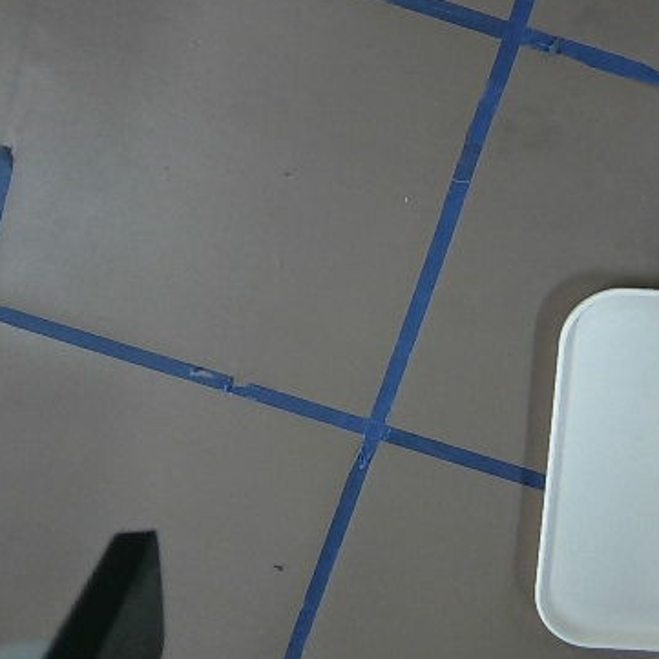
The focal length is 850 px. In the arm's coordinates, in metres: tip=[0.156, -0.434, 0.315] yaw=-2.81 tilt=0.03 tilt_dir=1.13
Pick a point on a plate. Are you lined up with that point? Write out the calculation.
Plate: pixel (658, 366)
Where the gripper would land: (390, 273)
Gap right in the picture ≈ 0.150 m
Gap up in the picture ≈ -0.056 m
Picture right, in the arm's axes = (cos(yaw), sin(yaw)) = (cos(-2.81), sin(-2.81)) = (-0.946, -0.326)
Picture up, in the arm's axes = (-sin(yaw), cos(yaw)) = (0.326, -0.946)
Move = gap right × picture right + gap up × picture up = 0.150 × (-0.946, -0.326) + (-0.056) × (0.326, -0.946) = (-0.160, 0.004) m
New position = tip + move = (0.156, -0.434) + (-0.160, 0.004) = (-0.004, -0.430) m
Length of the move = √((-0.160)² + 0.004²) = 0.160 m
Lined up (within 0.02 m)? 0.160 ≥ 0.02, so no
